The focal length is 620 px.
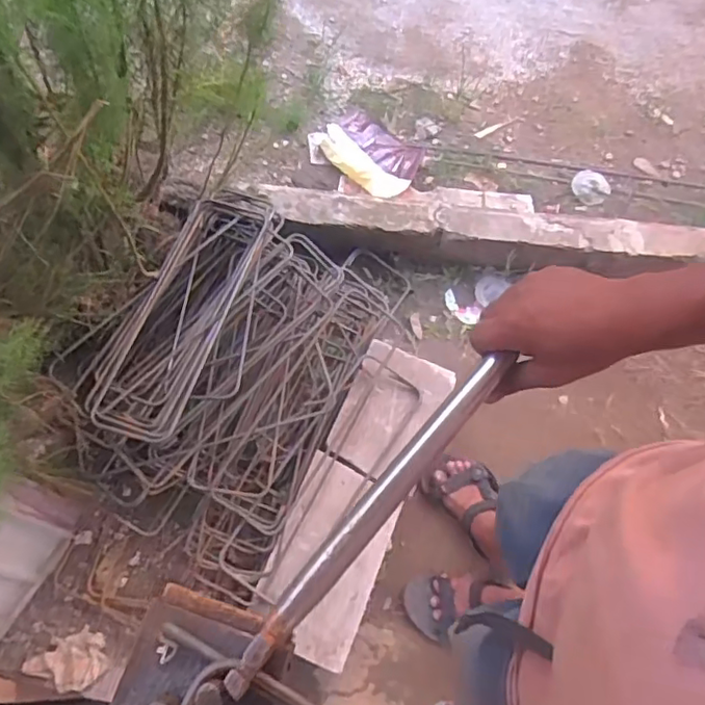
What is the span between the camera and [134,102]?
997 mm

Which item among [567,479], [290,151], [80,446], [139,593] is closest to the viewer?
[567,479]

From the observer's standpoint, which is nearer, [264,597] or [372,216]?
[264,597]

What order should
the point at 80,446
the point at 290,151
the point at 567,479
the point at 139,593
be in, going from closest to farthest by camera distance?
the point at 567,479 < the point at 80,446 < the point at 139,593 < the point at 290,151

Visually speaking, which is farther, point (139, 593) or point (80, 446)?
point (139, 593)

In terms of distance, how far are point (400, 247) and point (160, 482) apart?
0.703m

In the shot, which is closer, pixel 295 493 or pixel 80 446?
pixel 80 446

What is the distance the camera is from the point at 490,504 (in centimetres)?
126.4

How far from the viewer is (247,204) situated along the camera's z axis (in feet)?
4.168

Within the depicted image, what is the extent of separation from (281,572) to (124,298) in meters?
0.600

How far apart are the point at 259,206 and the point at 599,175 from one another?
815mm

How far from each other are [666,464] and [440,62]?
1.275 metres

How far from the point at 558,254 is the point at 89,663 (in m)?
1.232

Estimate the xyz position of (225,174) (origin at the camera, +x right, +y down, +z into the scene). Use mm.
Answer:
(-289, -406, 1344)

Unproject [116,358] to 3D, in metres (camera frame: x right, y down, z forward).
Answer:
(-0.430, 0.005, 1.113)

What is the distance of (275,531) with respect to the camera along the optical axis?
1.201 m

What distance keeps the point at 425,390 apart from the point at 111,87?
810 millimetres

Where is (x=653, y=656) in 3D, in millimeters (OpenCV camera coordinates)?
(140, 140, 312)

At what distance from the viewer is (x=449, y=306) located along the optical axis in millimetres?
1421

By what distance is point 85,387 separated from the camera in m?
1.147

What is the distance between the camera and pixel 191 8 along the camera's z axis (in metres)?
0.824

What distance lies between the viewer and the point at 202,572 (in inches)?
46.16

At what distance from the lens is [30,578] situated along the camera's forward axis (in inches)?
46.08
